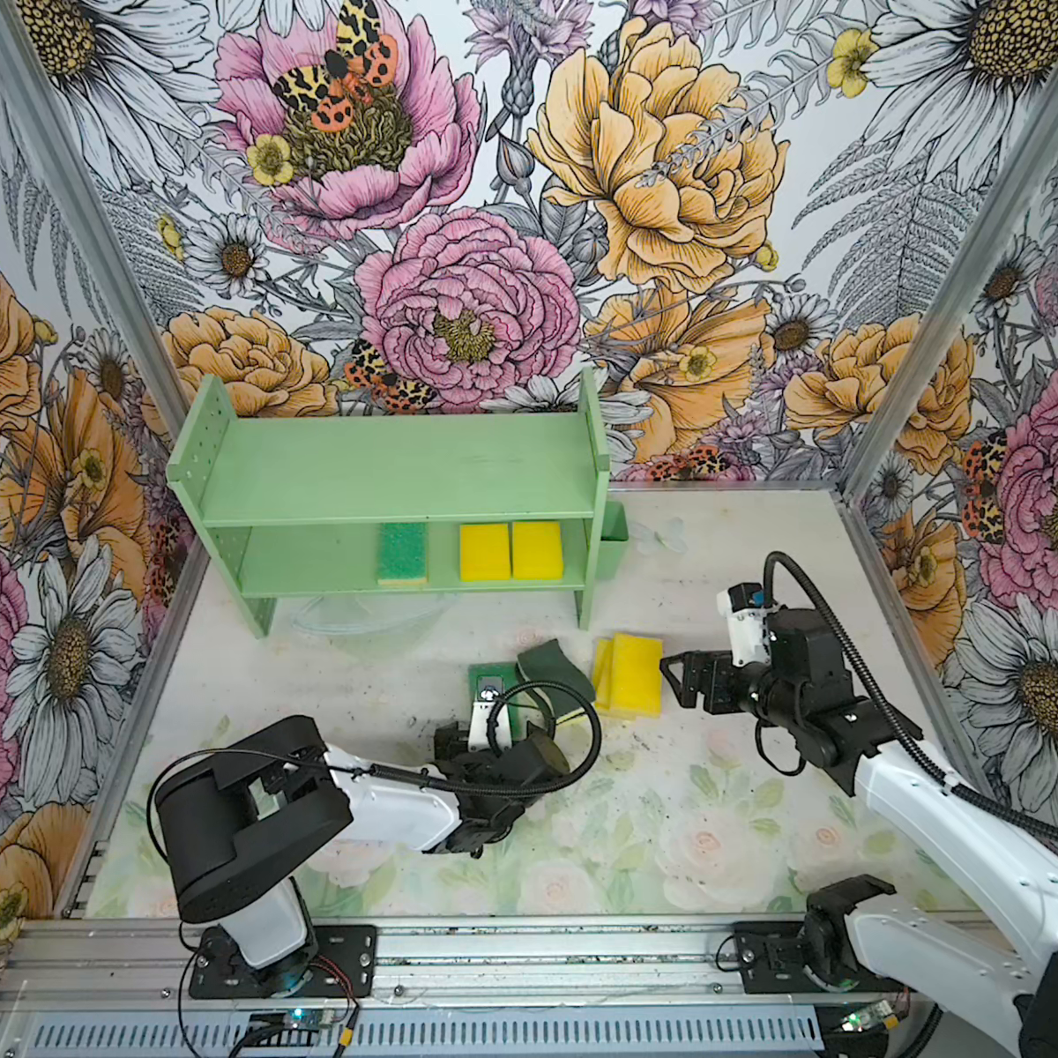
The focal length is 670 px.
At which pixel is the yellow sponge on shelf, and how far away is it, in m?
(537, 545), 0.956 m
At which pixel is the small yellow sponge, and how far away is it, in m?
(484, 548), 0.951 m
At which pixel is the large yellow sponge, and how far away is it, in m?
(628, 686), 0.916 m
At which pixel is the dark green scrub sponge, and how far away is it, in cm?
(547, 657), 96.2 cm
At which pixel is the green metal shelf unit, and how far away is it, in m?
(276, 528), 1.013 m
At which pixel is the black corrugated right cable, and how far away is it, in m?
(979, 804), 0.505 m
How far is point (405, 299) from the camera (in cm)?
101.0
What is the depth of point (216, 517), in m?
0.829
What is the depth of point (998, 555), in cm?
92.4
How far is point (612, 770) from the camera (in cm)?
89.9
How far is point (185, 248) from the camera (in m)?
0.947
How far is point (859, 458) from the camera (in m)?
1.223
